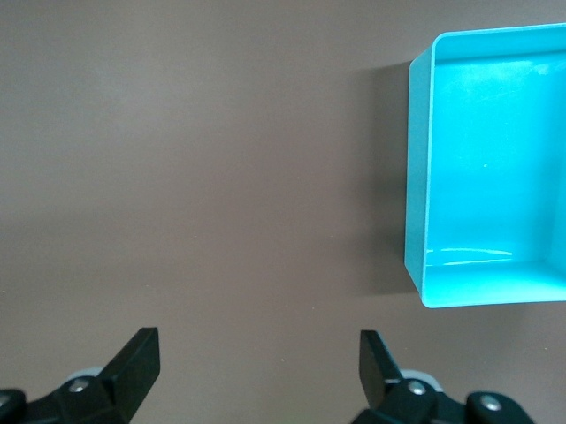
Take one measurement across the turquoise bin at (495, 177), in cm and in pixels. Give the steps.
Actual size: about 32.1 cm
Opposite edges: (485, 29), (485, 304)
Apparent size = 304 - 29 = 275 px
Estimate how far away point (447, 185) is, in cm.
49.2
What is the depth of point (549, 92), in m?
0.46
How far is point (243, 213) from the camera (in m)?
0.51
